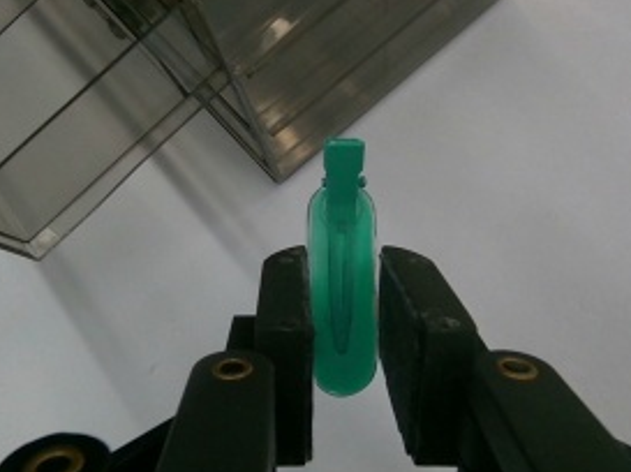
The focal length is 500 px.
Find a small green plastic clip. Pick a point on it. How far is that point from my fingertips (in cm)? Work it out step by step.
Where the fingertips would meet: pixel (344, 292), depth: about 11.2 cm
Small green plastic clip: pixel (340, 207), depth: about 9.6 cm
Forward = object depth - fingertip depth = 9.6 - 11.2 = -1.6 cm
Right of the fingertips: about -0.2 cm
Down from the fingertips: about -1.7 cm
Distance = sqrt(forward^2 + right^2 + down^2) = sqrt((-1.6)^2 + (-0.2)^2 + (-1.7)^2) = 2.3 cm
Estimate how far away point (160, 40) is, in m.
0.124
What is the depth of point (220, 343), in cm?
19.8
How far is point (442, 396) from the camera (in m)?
0.077
